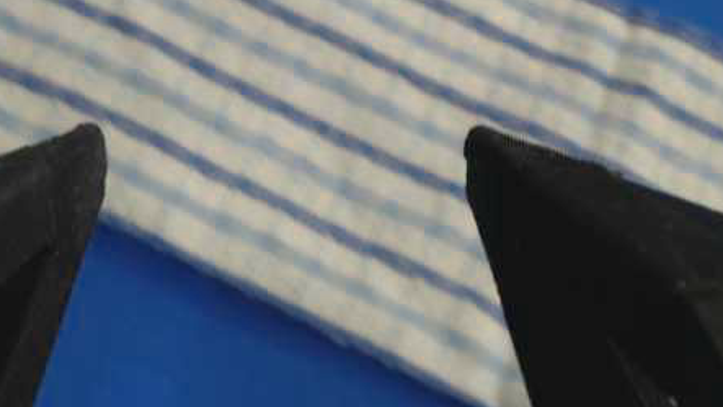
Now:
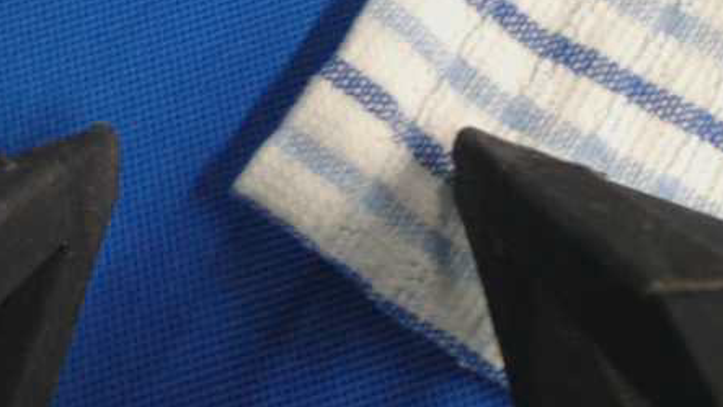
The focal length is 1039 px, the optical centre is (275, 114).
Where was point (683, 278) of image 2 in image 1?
on the gripper
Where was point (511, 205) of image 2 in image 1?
on the gripper
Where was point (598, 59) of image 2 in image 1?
out of view
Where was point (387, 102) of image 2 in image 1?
out of view
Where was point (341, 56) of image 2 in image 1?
out of view
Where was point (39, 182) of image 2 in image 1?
on the gripper
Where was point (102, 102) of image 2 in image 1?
out of view
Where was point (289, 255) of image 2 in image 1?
out of view
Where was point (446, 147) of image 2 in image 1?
out of view
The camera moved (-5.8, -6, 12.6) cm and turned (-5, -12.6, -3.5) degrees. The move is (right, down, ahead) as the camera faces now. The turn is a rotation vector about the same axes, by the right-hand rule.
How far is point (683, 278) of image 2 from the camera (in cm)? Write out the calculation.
Same point in image 1: it moves with the camera, so can't triangulate
Depth by eye ≈ 9.7 cm
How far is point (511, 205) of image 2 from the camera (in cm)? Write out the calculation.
Same point in image 1: it moves with the camera, so can't triangulate
Depth by eye ≈ 13.3 cm
